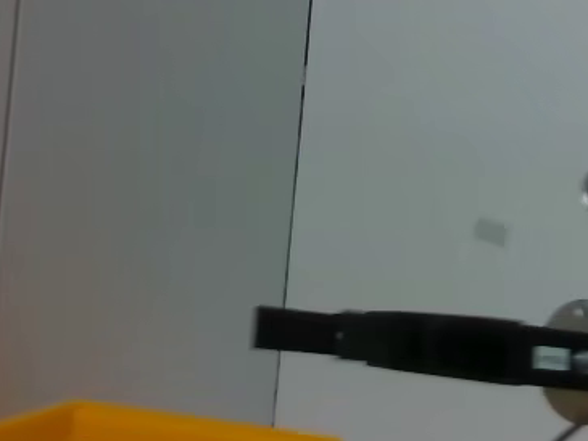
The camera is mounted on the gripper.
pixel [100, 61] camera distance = 694mm
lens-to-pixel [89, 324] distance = 704mm
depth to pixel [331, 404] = 955mm
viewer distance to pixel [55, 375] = 675mm
